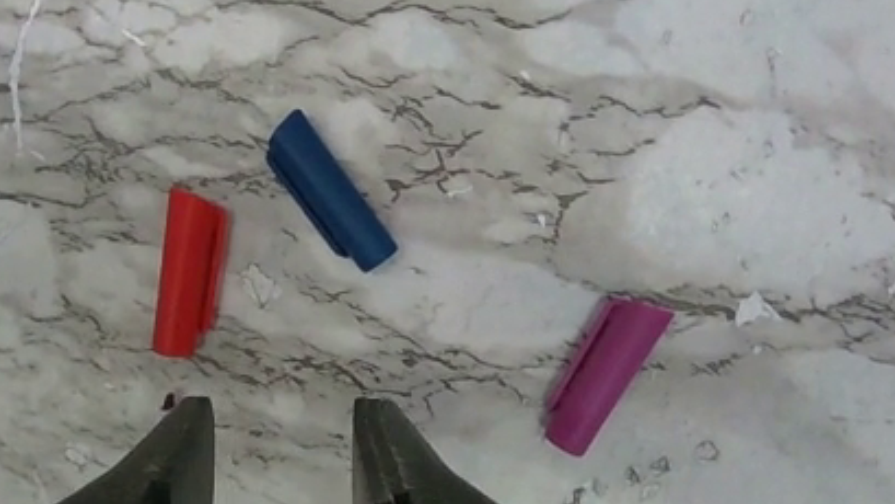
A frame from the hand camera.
Find the purple plastic cap at (629, 325) in the image. Is the red cap at (195, 237) to the right or left of it? -> left
which way must the blue cap at (303, 161) travel sideways to end up centred in the photo? -> right
To land on the purple plastic cap at (629, 325), should the blue cap at (303, 161) move up or down on screen? -> down
Compared with the purple plastic cap at (629, 325), is the red cap at (195, 237) down or up in the picture? -> up
